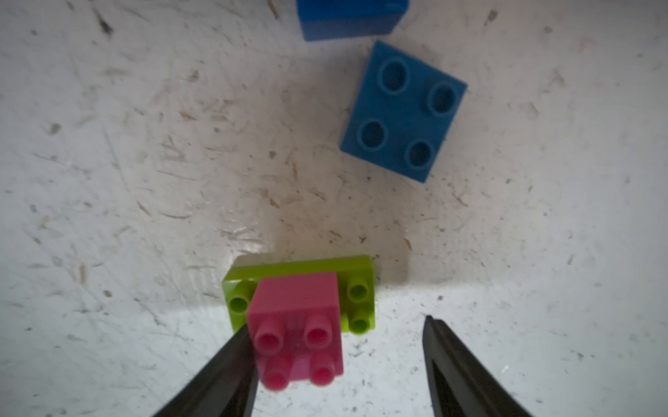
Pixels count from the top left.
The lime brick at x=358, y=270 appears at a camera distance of 0.099 meters.
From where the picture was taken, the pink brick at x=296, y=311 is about 0.081 meters away.
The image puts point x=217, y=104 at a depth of 0.090 meters.
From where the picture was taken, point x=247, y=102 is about 0.091 meters away.
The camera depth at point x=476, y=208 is 0.109 meters.
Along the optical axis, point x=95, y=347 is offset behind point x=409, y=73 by 0.045 meters.
